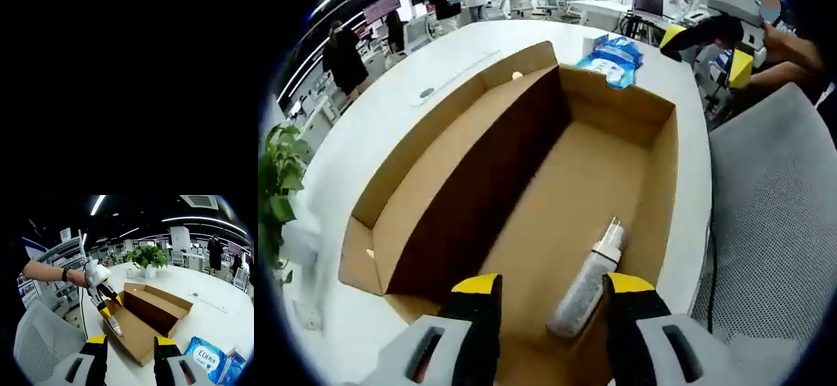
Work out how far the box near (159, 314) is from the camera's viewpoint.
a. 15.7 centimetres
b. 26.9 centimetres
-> b. 26.9 centimetres
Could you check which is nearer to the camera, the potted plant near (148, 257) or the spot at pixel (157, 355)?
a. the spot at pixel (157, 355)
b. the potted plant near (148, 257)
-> a. the spot at pixel (157, 355)
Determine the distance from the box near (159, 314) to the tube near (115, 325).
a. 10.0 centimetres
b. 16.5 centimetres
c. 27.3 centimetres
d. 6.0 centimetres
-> b. 16.5 centimetres
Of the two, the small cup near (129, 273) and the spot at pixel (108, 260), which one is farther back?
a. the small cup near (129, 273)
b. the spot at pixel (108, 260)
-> b. the spot at pixel (108, 260)
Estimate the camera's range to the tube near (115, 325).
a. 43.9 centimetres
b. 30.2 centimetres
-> b. 30.2 centimetres
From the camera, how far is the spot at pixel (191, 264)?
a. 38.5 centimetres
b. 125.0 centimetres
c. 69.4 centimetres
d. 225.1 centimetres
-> d. 225.1 centimetres
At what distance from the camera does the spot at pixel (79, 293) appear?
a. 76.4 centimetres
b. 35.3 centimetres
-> a. 76.4 centimetres
